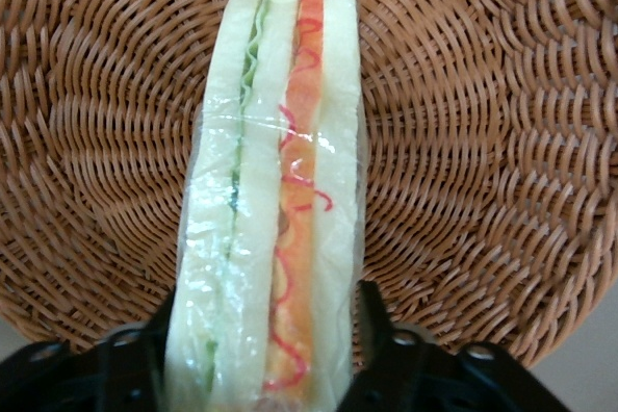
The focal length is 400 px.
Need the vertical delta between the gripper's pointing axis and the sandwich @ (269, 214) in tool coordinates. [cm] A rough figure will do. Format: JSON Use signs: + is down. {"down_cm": -5}
